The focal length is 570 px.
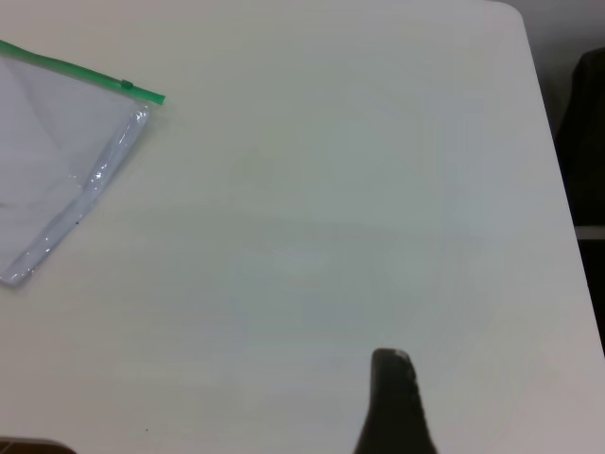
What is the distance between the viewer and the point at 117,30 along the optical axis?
0.657 metres

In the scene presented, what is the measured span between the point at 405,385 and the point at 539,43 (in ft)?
2.842

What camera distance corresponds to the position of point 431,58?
657 mm

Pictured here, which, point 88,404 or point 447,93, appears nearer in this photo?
point 88,404

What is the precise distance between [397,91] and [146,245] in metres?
0.315

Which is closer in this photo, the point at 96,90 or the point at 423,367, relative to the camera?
the point at 423,367

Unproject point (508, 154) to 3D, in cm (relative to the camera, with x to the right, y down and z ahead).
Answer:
(21.4, -7.9, 58.9)

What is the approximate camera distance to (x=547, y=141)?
1.971 feet

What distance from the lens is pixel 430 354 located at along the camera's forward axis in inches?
18.84

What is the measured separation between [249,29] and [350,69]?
129 millimetres

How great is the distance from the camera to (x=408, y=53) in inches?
25.94

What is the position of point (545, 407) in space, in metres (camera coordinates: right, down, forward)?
(0.197, 0.139, 0.460)

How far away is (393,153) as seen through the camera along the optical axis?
584 mm

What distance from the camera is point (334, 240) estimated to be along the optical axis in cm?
53.0

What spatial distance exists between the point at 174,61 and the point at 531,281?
1.420 ft

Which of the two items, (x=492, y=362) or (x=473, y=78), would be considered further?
(x=473, y=78)

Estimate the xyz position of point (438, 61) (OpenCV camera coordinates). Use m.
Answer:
(0.159, -0.192, 0.653)

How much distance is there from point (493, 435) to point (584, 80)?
0.591 m

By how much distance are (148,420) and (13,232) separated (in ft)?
0.708

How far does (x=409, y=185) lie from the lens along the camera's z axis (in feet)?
1.852

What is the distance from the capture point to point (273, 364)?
46.9cm
